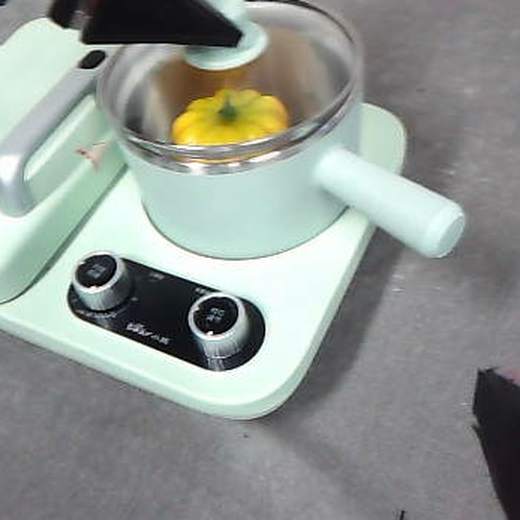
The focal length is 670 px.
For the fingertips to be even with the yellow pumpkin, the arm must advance 0.33 meters.
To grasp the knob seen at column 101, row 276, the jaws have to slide left.
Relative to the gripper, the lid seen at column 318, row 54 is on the right.
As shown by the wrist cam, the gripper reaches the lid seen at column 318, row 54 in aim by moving up.
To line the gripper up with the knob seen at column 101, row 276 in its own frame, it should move 0.08 meters left and 0.10 meters down.
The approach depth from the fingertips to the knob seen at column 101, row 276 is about 0.27 meters.
